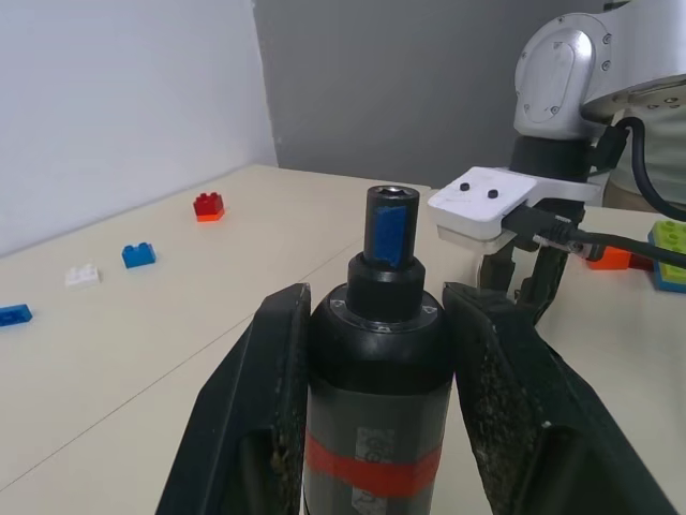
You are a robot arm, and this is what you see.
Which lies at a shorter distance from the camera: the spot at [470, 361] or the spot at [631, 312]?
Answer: The spot at [470, 361]
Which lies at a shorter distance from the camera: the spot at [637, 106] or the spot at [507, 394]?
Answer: The spot at [507, 394]
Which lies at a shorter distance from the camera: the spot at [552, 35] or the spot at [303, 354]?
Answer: The spot at [303, 354]
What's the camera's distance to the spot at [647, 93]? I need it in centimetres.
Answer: 21 centimeters
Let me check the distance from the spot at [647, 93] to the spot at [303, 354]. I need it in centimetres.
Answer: 23 centimeters
